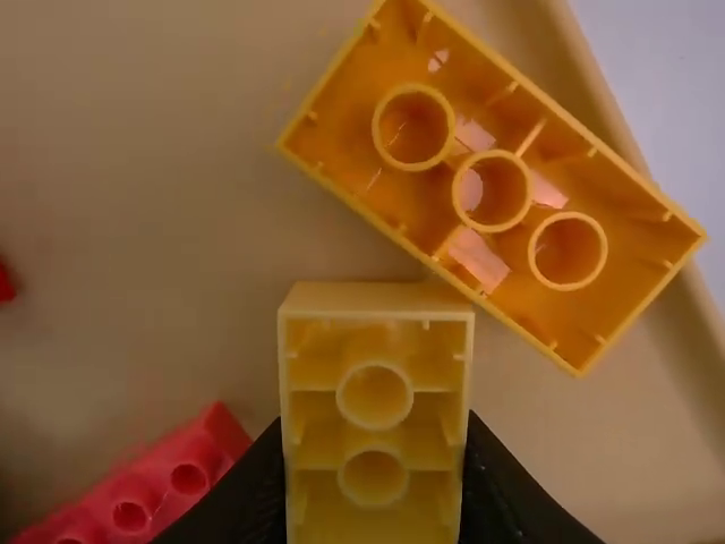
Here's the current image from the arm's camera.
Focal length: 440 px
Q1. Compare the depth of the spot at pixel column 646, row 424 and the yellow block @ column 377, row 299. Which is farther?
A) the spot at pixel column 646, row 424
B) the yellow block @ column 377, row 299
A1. A

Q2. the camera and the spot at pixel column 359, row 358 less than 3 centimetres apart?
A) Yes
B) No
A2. B

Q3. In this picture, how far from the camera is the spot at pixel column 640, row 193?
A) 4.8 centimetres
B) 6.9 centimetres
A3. B

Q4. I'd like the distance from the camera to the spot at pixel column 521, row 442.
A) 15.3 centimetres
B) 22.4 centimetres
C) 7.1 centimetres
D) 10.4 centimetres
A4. D

